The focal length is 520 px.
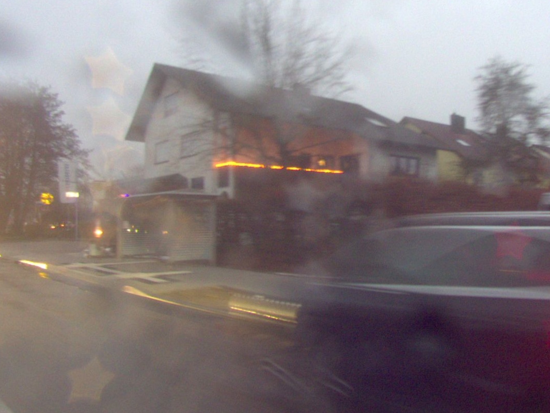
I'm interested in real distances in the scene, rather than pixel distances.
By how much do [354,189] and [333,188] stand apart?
0.67 meters

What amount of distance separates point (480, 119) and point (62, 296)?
80.0ft

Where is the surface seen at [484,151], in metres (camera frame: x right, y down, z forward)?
(10.92, -2.79, 25.74)

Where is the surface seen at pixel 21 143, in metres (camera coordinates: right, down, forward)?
(-24.11, -5.84, 53.61)

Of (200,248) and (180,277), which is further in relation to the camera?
(200,248)

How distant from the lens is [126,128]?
3698cm

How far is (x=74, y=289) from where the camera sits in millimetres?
13239

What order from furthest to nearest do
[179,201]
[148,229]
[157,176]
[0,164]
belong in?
[0,164]
[157,176]
[148,229]
[179,201]

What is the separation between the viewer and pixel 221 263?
18747mm

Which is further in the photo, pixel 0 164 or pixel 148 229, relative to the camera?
pixel 0 164

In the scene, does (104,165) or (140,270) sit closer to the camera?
(140,270)

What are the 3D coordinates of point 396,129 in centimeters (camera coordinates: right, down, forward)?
(864, -527, 3567)

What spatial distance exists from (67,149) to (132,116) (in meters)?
24.5

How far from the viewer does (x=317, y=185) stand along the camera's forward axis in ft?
50.3

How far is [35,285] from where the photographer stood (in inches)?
560

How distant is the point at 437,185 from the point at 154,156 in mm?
24517

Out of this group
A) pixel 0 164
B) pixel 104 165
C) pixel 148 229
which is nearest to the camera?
pixel 104 165

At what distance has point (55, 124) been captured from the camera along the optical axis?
57041 mm

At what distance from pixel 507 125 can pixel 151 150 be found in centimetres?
2331

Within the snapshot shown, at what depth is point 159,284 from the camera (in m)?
12.7

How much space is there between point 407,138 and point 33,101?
38638 millimetres

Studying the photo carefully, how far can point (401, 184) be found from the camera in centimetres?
1429

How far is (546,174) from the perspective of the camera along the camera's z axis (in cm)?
2413
